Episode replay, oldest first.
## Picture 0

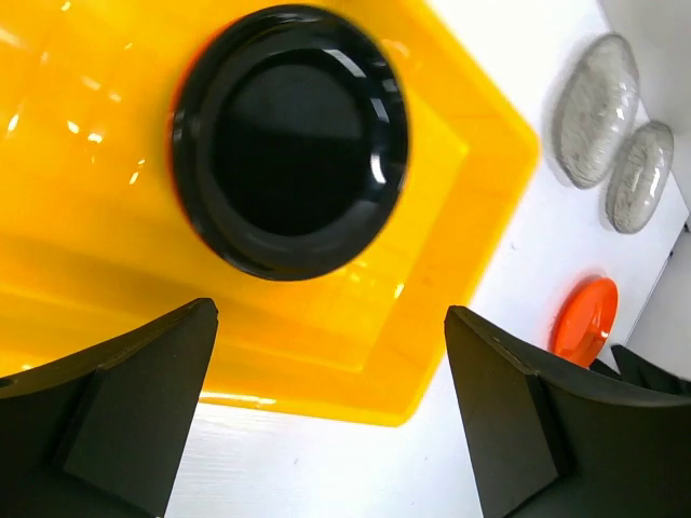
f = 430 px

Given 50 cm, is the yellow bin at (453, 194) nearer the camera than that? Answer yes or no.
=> yes
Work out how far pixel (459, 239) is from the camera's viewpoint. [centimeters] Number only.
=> 34.3
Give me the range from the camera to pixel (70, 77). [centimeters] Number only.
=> 19.6
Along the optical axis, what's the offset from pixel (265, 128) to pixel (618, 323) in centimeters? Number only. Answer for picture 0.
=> 46.7
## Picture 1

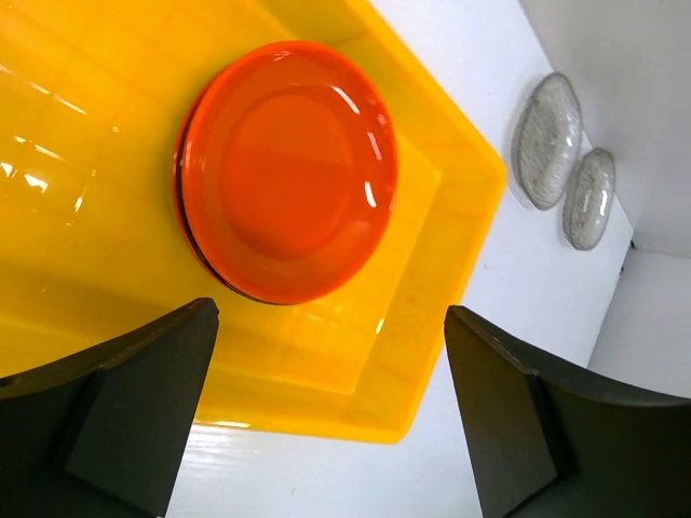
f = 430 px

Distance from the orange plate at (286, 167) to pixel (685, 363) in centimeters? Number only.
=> 85.4
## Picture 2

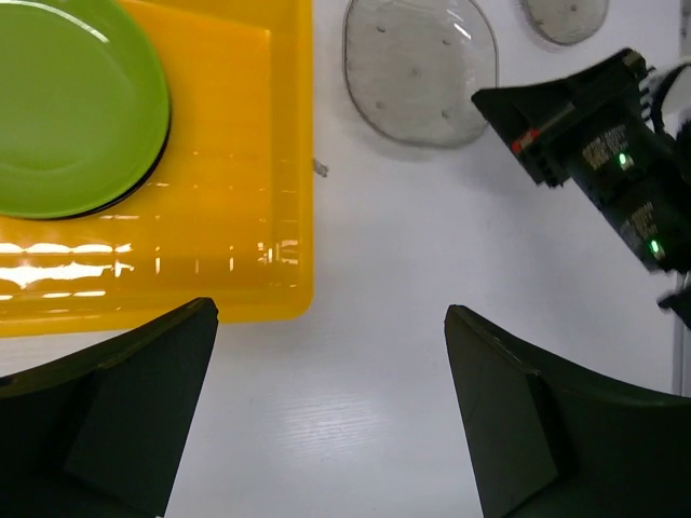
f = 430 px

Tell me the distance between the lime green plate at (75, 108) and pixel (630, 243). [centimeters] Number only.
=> 37.5
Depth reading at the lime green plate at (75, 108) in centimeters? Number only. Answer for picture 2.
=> 26.9
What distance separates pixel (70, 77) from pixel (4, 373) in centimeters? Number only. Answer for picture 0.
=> 13.4
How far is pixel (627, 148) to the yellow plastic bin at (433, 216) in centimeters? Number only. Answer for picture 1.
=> 37.5
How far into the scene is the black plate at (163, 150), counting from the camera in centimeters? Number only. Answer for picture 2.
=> 28.9
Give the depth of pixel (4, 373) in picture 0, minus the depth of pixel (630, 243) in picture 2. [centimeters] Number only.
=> -11.1
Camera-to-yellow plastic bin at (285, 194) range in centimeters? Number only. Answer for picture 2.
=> 32.6
